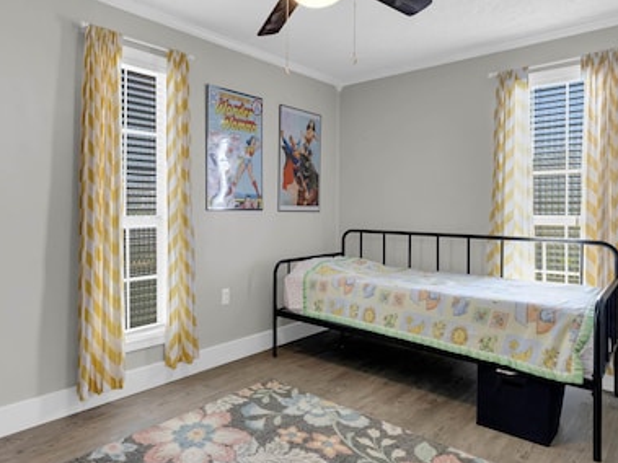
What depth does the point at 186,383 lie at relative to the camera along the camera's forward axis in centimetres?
300

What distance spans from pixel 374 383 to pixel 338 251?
65.6 inches

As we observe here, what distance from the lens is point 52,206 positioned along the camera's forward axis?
91.1 inches

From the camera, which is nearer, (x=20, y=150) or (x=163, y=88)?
(x=20, y=150)

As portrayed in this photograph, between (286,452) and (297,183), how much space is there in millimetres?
2445

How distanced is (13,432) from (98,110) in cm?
182

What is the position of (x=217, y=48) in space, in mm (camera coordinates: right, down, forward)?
(-712, -1403, 3303)

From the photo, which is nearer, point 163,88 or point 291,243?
point 163,88

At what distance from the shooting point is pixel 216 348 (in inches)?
133

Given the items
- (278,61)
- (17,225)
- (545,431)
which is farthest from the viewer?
(278,61)

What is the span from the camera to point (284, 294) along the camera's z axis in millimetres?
3818

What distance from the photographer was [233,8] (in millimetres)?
2832

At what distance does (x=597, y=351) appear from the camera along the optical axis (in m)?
2.45

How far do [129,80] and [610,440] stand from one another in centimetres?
340

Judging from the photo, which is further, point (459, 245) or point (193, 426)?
point (459, 245)

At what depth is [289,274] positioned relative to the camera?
12.3 feet

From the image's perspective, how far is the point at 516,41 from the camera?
12.0 ft

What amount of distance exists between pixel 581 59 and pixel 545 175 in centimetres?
81

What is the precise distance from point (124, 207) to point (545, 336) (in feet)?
8.21

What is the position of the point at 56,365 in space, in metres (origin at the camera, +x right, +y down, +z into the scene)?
(-1.45, 0.77, 2.37)

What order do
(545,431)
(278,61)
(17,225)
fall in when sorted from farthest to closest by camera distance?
(278,61), (545,431), (17,225)

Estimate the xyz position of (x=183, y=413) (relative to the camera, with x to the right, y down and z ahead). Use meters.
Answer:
(-0.75, 1.06, 2.55)

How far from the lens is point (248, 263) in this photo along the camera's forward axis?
144 inches
